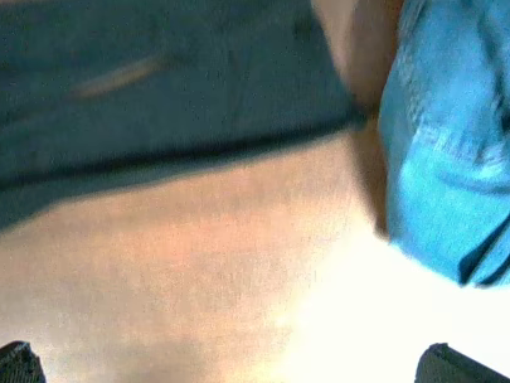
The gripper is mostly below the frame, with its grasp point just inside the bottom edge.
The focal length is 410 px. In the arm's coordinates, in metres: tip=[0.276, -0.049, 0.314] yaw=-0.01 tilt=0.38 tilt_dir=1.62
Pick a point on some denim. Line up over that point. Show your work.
Denim: at (505, 116)
Spot straight below the gripper: (235, 234)
Gap right in the picture ≈ 0.238 m
Gap up in the picture ≈ 0.111 m
Picture right, in the arm's axes = (cos(yaw), sin(yaw)) = (cos(-0.01), sin(-0.01)) = (1.000, -0.010)
Picture up, in the arm's axes = (-sin(yaw), cos(yaw)) = (0.010, 1.000)
Move = gap right × picture right + gap up × picture up = 0.238 × (1.000, -0.010) + 0.111 × (0.010, 1.000) = (0.239, 0.109) m
New position = tip + move = (0.276, -0.049) + (0.239, 0.109) = (0.515, 0.060) m
Length of the move = √(0.239² + 0.109²) = 0.263 m
Lined up to begin with (within 0.02 m)? 0.263 ≥ 0.02, so no
